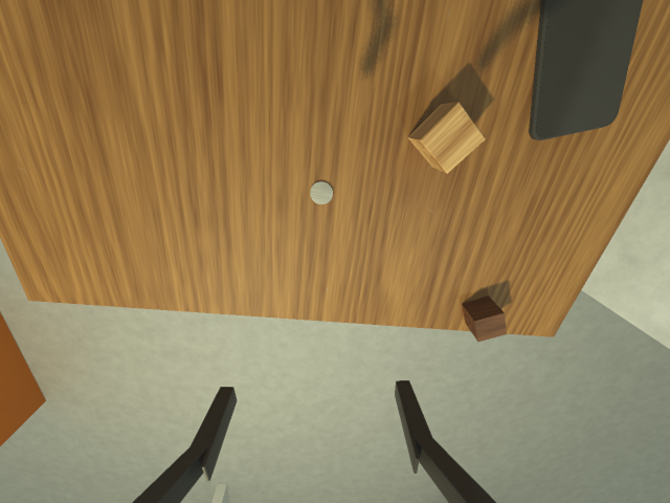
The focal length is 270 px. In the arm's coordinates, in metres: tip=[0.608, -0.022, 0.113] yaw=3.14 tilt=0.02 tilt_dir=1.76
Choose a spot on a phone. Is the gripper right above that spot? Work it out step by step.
Phone: pixel (581, 64)
Spot straight below the gripper: (322, 238)
Error right in the image: about 0.220 m
Error up in the image: about 0.150 m
Image right, in the arm's axes = (cos(yaw), sin(yaw)) = (cos(3.14), sin(3.14)) = (-1.000, 0.002)
Image up, in the arm's axes = (-sin(yaw), cos(yaw)) = (-0.002, -1.000)
Move = error right * image right + error up * image up = 0.220 * (-1.000, 0.002) + 0.150 * (-0.002, -1.000) = (-0.220, -0.150) m
Goal = tip + move = (0.608, -0.022) + (-0.220, -0.150) = (0.388, -0.172) m
Distance to move = sqrt((-0.220)^2 + (-0.150)^2) = 0.266 m
Lined up (within 0.02 m)? 0.266 >= 0.02, so no
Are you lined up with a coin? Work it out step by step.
Coin: pixel (321, 193)
Spot straight below the gripper: (322, 238)
Error right in the image: about 0.002 m
Error up in the image: about 0.049 m
Image right, in the arm's axes = (cos(yaw), sin(yaw)) = (cos(3.14), sin(3.14)) = (-1.000, 0.002)
Image up, in the arm's axes = (-sin(yaw), cos(yaw)) = (-0.002, -1.000)
Move = error right * image right + error up * image up = 0.002 * (-1.000, 0.002) + 0.049 * (-0.002, -1.000) = (-0.002, -0.049) m
Goal = tip + move = (0.608, -0.022) + (-0.002, -0.049) = (0.606, -0.071) m
Distance to move = sqrt((-0.002)^2 + (-0.049)^2) = 0.049 m
Lined up (within 0.02 m)? 0.049 >= 0.02, so no
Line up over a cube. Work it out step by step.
Cube: pixel (446, 136)
Spot straight below the gripper: (322, 238)
Error right in the image: about 0.104 m
Error up in the image: about 0.100 m
Image right, in the arm's axes = (cos(yaw), sin(yaw)) = (cos(3.14), sin(3.14)) = (-1.000, 0.002)
Image up, in the arm's axes = (-sin(yaw), cos(yaw)) = (-0.002, -1.000)
Move = error right * image right + error up * image up = 0.104 * (-1.000, 0.002) + 0.100 * (-0.002, -1.000) = (-0.104, -0.100) m
Goal = tip + move = (0.608, -0.022) + (-0.104, -0.100) = (0.504, -0.122) m
Distance to move = sqrt((-0.104)^2 + (-0.100)^2) = 0.144 m
Already lined up (within 0.02 m)? 0.144 >= 0.02, so no
